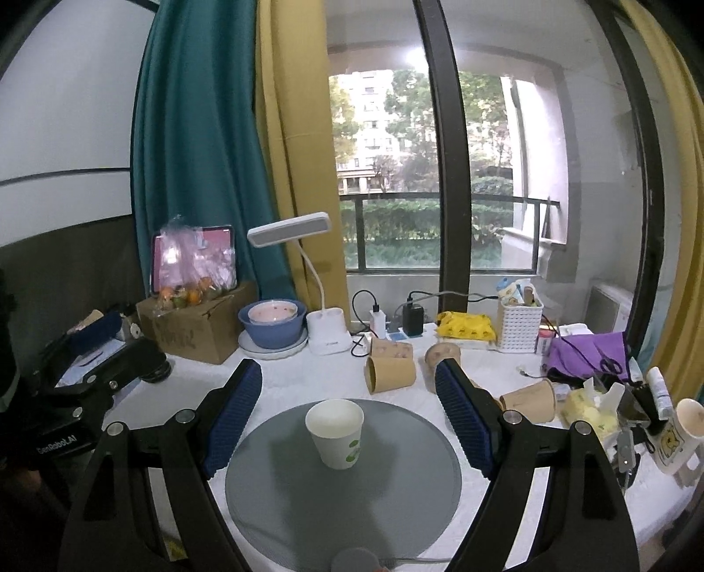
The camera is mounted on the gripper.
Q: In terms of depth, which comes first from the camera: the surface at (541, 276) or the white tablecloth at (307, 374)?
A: That would be the white tablecloth at (307, 374).
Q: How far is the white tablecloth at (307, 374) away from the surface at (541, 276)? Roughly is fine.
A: Best guess: 2.17 m.
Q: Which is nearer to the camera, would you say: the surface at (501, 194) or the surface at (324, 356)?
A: Looks like the surface at (324, 356).
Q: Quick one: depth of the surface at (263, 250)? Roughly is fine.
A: 0.65 m, roughly.
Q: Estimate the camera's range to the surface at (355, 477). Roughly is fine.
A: That's 0.29 m.
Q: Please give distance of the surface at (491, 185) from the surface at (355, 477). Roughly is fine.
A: Estimated: 2.32 m.
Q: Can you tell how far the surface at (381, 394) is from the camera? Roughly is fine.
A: 0.47 m from the camera.
